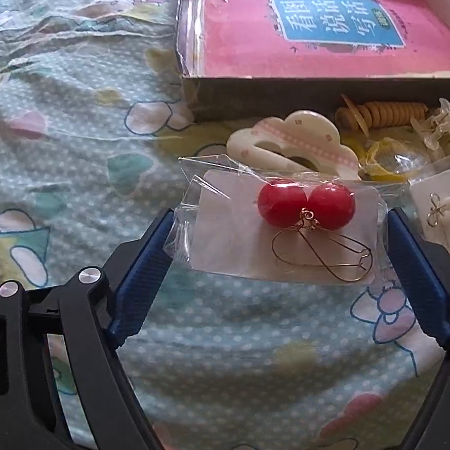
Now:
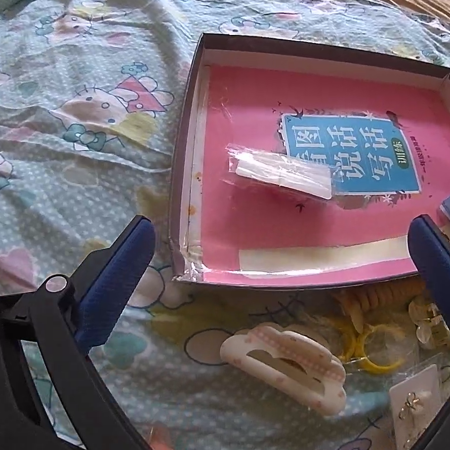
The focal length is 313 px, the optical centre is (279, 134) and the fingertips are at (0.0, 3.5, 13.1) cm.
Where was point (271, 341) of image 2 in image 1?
[277, 131]
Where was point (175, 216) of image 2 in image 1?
[181, 55]
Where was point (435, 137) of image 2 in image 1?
[413, 13]
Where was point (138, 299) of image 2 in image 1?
[145, 127]
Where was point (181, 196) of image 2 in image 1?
[186, 43]
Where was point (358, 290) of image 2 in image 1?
[360, 106]
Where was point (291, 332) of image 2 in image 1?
[296, 115]
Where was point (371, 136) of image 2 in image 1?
[352, 6]
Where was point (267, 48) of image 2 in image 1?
out of view
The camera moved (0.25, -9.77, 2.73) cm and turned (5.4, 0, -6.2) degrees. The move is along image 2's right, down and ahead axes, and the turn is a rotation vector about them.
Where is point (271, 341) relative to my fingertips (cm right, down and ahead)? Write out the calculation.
In image 1: (277, 131)
Lens distortion: too large to triangulate
Depth by eye ≈ 14.1 cm
Right of the camera ≈ -0.4 cm
Down from the camera ≈ 11.1 cm
From the fingertips = (right, down, depth) − fingertips = (-0.4, 11.1, 14.1) − (0.0, 3.5, 13.1) = (-0.4, 7.6, 1.0) cm
If I closed now, would that point be between the fingertips? no
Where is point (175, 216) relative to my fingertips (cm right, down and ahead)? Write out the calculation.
In image 1: (181, 55)
Lens distortion: too large to triangulate
Depth by eye ≈ 17.5 cm
Right of the camera ≈ -6.2 cm
Down from the camera ≈ 4.9 cm
From the fingertips = (right, down, depth) − fingertips = (-6.2, 4.9, 17.5) − (0.0, 3.5, 13.1) = (-6.2, 1.4, 4.4) cm
If I closed now, would that point be between the fingertips? no
